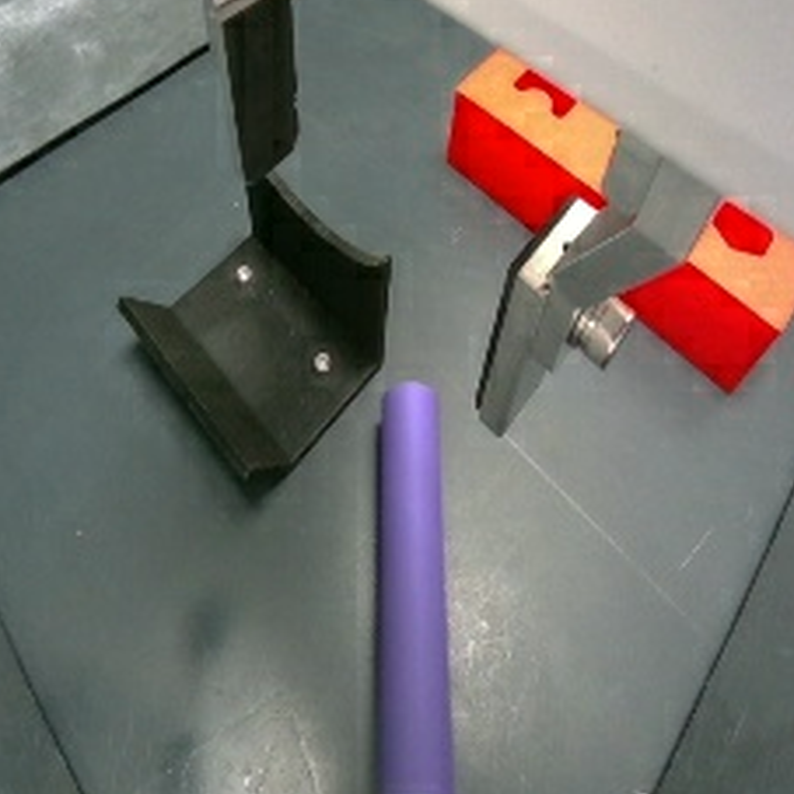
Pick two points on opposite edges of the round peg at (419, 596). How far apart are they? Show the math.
Physical size ≈ 3.3 cm
Opposite edges: (376, 596), (445, 596)
Apparent size = 445 - 376 = 69 px
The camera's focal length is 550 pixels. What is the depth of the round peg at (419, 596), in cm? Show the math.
Distance from the camera = focal length · physical size / apparent size = 550 · 3.3 / 69 = 26.3 cm
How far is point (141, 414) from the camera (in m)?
0.328
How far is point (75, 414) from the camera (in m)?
0.328
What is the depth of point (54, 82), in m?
0.424
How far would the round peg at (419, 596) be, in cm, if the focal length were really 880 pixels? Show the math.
Distance from the camera = focal length · physical size / apparent size = 880 · 3.3 / 69 = 42.1 cm
